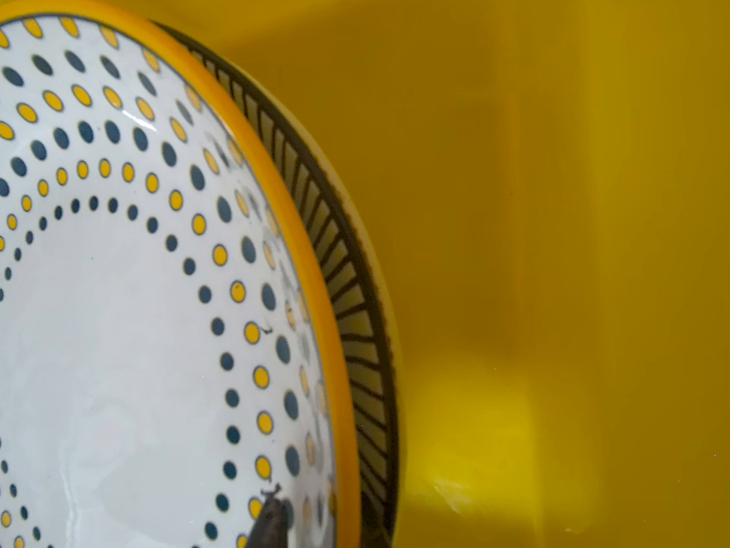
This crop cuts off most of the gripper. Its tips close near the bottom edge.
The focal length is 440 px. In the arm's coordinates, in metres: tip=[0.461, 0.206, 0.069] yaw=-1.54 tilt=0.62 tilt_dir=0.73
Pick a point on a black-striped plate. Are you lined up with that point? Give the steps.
Black-striped plate: at (356, 276)
Where the gripper would land, going straight down: (308, 518)
Gap right in the image ≈ 0.013 m
Gap up in the image ≈ 0.049 m
Image right, in the arm's axes = (cos(yaw), sin(yaw)) = (cos(-1.54), sin(-1.54)) = (0.031, -1.000)
Image up, in the arm's axes = (-sin(yaw), cos(yaw)) = (1.000, 0.031)
Move = gap right · image right + gap up · image up = 0.013 · (0.031, -1.000) + 0.049 · (1.000, 0.031) = (0.049, -0.011) m
New position = tip + move = (0.461, 0.206) + (0.049, -0.011) = (0.510, 0.195) m
Distance to move = √(0.049² + (-0.011)²) = 0.050 m
Lined up (within 0.02 m)? 0.050 ≥ 0.02, so no
